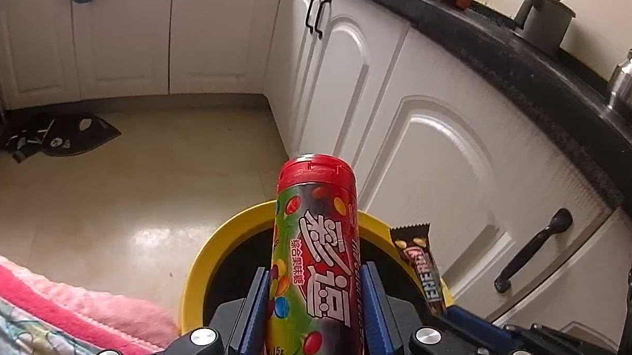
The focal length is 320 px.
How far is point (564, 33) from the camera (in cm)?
54.3
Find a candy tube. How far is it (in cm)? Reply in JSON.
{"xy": [314, 271], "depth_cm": 10.6}
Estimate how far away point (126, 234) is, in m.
0.851
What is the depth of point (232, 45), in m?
1.160
